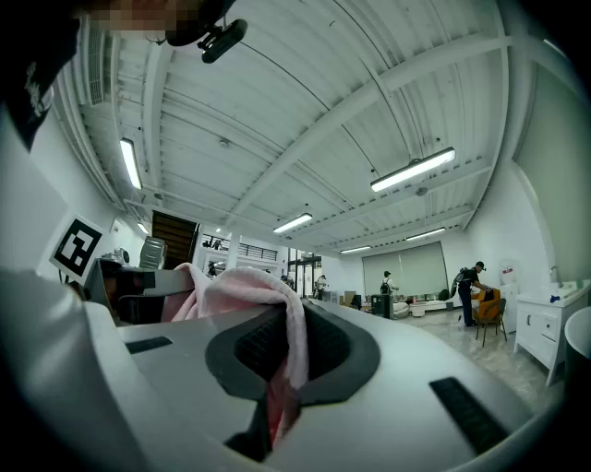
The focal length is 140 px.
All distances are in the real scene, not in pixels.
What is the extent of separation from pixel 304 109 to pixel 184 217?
12.115ft

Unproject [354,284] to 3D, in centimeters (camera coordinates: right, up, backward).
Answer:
(229.3, -217.8, -522.4)

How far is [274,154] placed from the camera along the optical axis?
5.852 ft

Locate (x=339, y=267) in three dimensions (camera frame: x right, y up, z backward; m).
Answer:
(1.757, -1.559, -5.611)

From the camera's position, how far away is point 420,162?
1262 mm

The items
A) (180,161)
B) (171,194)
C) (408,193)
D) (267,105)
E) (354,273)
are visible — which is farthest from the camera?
(354,273)

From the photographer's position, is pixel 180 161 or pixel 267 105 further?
pixel 180 161

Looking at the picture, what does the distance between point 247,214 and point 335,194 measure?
85.36 inches

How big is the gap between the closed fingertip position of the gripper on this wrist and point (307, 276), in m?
5.87

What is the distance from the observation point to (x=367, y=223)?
3.64 meters

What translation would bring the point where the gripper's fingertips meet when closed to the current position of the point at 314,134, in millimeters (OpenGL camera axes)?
(189, 1079, -1207)

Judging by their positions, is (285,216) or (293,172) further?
(285,216)

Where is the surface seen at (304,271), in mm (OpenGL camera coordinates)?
(298, -1743, -5805)

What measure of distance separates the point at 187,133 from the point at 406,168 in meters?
2.85

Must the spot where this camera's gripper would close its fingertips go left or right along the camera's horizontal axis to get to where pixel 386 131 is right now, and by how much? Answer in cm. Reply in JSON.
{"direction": "right", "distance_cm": 107.2}

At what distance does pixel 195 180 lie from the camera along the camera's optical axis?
7.295ft

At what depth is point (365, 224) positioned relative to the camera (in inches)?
145.97

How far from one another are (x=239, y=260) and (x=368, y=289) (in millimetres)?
5147

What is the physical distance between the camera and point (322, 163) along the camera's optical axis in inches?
75.13

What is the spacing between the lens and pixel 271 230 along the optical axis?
4.22 meters

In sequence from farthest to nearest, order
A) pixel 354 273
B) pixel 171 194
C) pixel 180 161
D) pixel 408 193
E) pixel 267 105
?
pixel 354 273, pixel 171 194, pixel 408 193, pixel 180 161, pixel 267 105

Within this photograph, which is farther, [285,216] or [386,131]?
[285,216]

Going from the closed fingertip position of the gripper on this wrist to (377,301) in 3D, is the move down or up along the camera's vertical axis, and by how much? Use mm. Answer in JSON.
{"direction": "down", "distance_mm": 1496}

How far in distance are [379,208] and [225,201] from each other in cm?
326.0

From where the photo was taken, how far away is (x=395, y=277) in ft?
14.80

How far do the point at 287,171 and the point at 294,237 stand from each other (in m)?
2.48

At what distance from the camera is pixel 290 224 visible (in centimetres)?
304.1
